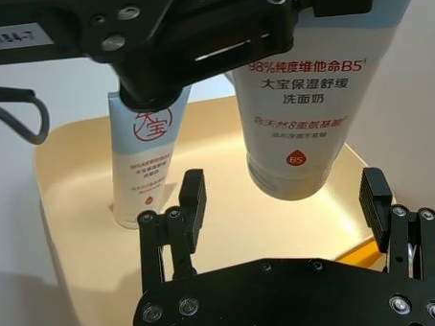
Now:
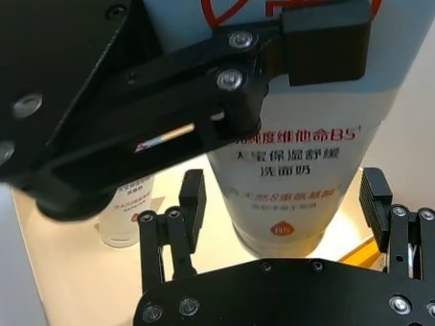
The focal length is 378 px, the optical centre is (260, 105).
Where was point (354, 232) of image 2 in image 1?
[355, 229]
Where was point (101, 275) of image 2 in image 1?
[113, 253]
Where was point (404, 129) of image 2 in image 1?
[415, 131]
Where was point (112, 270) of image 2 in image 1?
[124, 250]
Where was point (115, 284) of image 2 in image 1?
[127, 262]
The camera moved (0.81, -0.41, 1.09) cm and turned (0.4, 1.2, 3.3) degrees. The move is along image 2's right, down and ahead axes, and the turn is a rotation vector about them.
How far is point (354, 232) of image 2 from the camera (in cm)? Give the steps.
In image 1: (355, 229)
Lens distortion: small
Corrected for the turn = (355, 229) rotated by (-0.4, -1.2, -3.3) degrees = (354, 226)
Shift in y = 226 - 232 = -6 px, too small to triangulate
Depth ~ 46.1 cm
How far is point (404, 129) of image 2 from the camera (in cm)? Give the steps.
In image 1: (415, 131)
Lens distortion: small
Corrected for the turn = (415, 131) rotated by (-0.4, -1.2, -3.3) degrees = (407, 125)
Shift in y = 125 - 129 = -4 px, too small to triangulate
Depth ~ 40.1 cm
